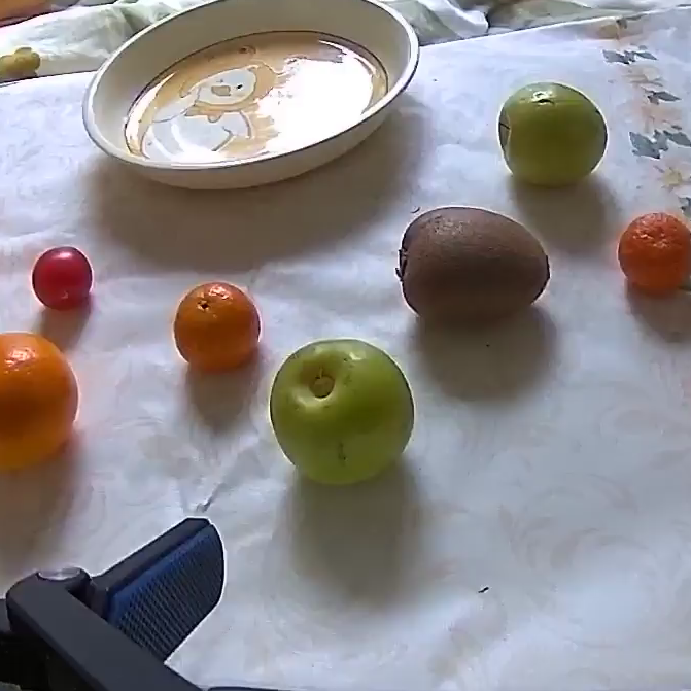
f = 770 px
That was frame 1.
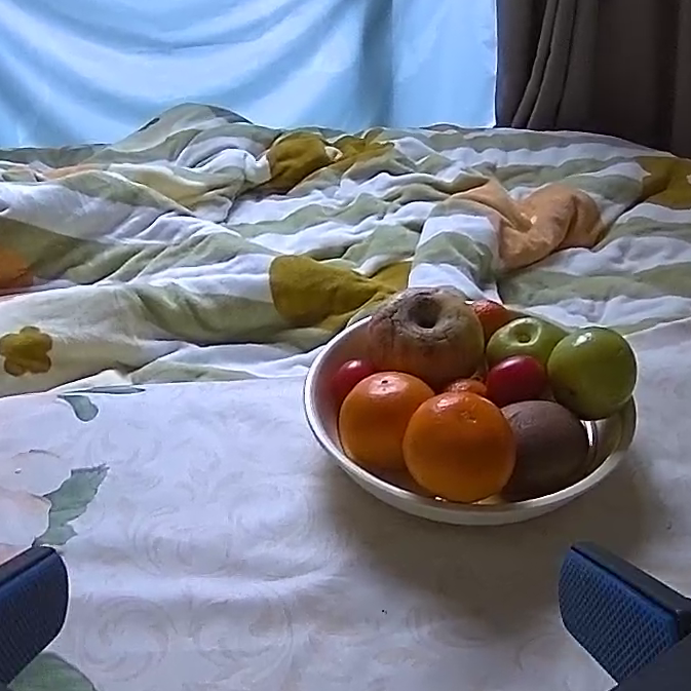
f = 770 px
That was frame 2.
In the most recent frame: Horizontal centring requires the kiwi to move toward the left.
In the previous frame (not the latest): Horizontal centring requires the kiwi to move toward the left.
